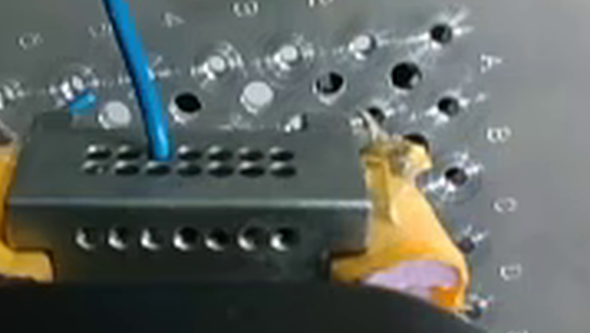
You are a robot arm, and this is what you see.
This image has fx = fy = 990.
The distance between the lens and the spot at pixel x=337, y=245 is 5 inches.
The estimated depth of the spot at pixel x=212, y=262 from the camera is 5 inches.
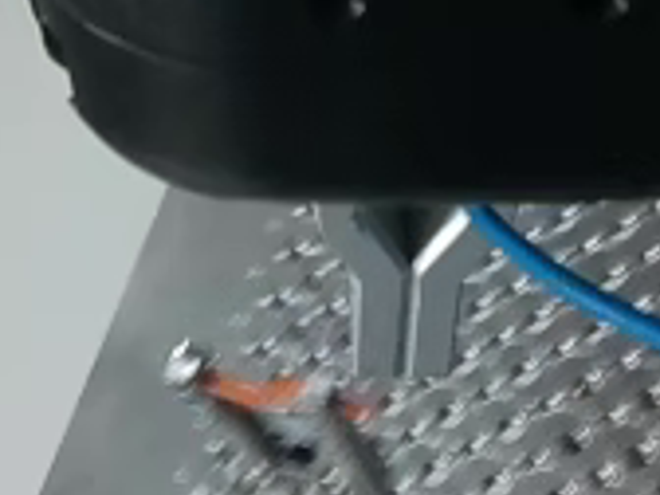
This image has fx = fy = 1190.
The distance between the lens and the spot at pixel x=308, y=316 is 16 inches.
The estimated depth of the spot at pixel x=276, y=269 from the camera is 17 inches.
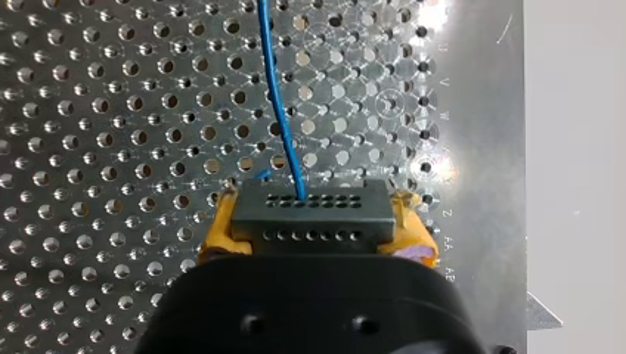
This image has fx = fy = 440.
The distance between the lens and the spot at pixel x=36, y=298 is 11 inches.
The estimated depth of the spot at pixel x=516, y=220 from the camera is 11 inches.
